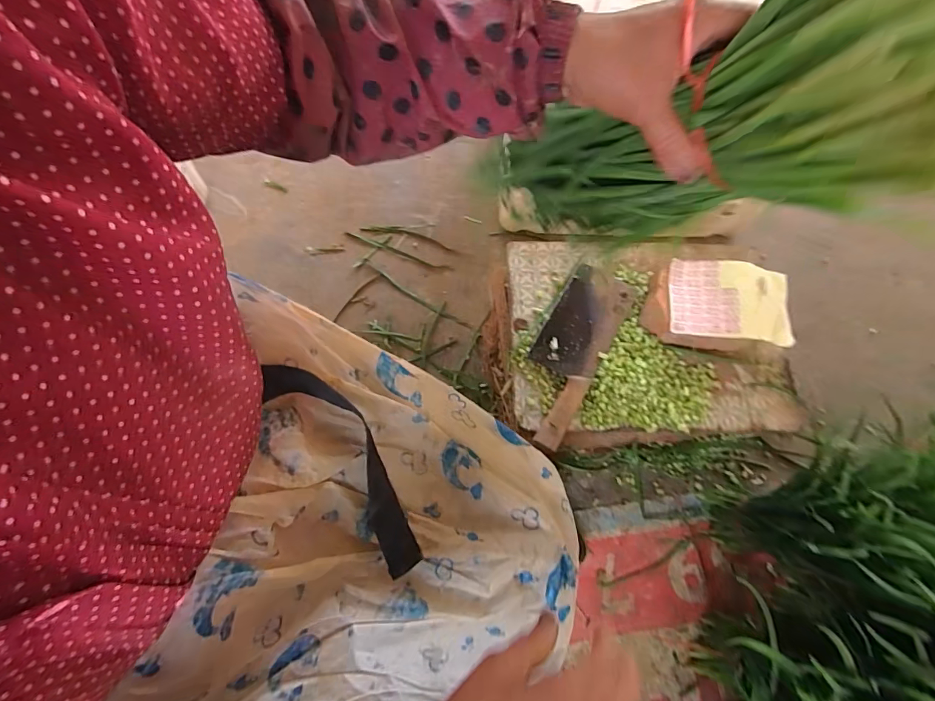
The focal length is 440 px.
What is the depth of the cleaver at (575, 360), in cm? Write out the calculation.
Opposite edges: (619, 280), (534, 443)
Real size ≈ 27.6 cm
Size in the image = √((619 − 534)² + (443 − 280)²) = 184 px
Distance = focal length × real size ÷ size in the image = 440 × 27.6 ÷ 184 = 66.0 cm
